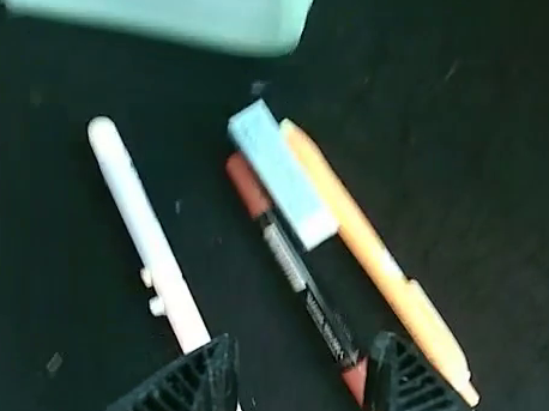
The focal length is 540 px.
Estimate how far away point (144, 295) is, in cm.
24.6
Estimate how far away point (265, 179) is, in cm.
23.8
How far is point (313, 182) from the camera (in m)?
0.244
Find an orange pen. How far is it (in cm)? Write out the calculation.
Pixel: (380, 270)
Edges: (282, 122), (478, 400)
Apparent span = √((478 - 282)² + (400 - 122)²) = 340 px
Real span ≈ 15.7 cm
Distance = focal length · real span / apparent span = 540 · 15.7 / 340 = 24.9 cm
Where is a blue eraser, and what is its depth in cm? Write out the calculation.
Pixel: (283, 173)
Edges: (241, 110), (324, 240)
Apparent span = √((324 - 241)² + (240 - 110)²) = 154 px
Real span ≈ 6.8 cm
Distance = focal length · real span / apparent span = 540 · 6.8 / 154 = 23.8 cm
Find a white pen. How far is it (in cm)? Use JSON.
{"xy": [158, 264], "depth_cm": 23.7}
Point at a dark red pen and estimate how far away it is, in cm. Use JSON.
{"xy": [302, 289], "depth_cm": 24.8}
